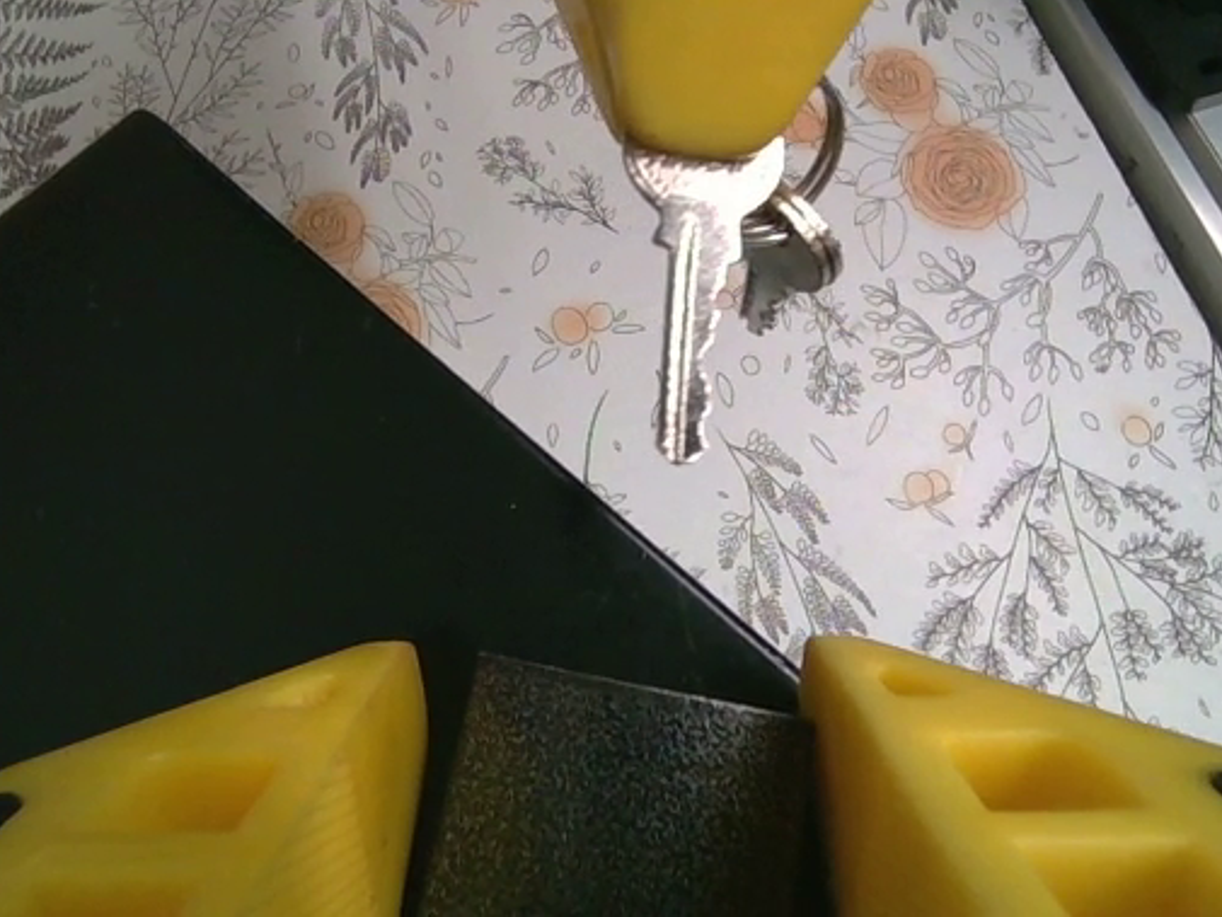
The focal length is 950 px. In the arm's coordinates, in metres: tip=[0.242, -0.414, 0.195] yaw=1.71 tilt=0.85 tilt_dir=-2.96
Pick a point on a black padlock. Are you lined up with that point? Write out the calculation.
Black padlock: at (606, 794)
Spot straight below the gripper: (609, 682)
Gap right in the image ≈ 0.000 m
Gap up in the image ≈ -0.010 m
Image right, in the arm's axes = (cos(yaw), sin(yaw)) = (cos(1.71), sin(1.71)) = (-0.139, 0.990)
Image up, in the arm's axes = (-sin(yaw), cos(yaw)) = (-0.990, -0.139)
Move = gap right × image right + gap up × image up = 0.000 × (-0.139, 0.990) + (-0.010) × (-0.990, -0.139) = (0.010, 0.001) m
Target = tip + move = (0.242, -0.414) + (0.010, 0.001) = (0.252, -0.413) m
Length of the move = √(0.010² + 0.001²) = 0.010 m
Lined up (within 0.02 m)? 0.010 < 0.02, so yes
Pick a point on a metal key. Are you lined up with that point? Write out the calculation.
Metal key: at (683, 332)
Spot straight below the gripper: (609, 682)
Gap right in the image ≈ 0.008 m
Gap up in the image ≈ 0.031 m
Image right, in the arm's axes = (cos(yaw), sin(yaw)) = (cos(1.71), sin(1.71)) = (-0.139, 0.990)
Image up, in the arm's axes = (-sin(yaw), cos(yaw)) = (-0.990, -0.139)
Move = gap right × image right + gap up × image up = 0.008 × (-0.139, 0.990) + 0.031 × (-0.990, -0.139) = (-0.032, 0.004) m
Target = tip + move = (0.242, -0.414) + (-0.032, 0.004) = (0.210, -0.410) m
Length of the move = √((-0.032)² + 0.004²) = 0.032 m
Lined up (within 0.02 m)? 0.032 ≥ 0.02, so no
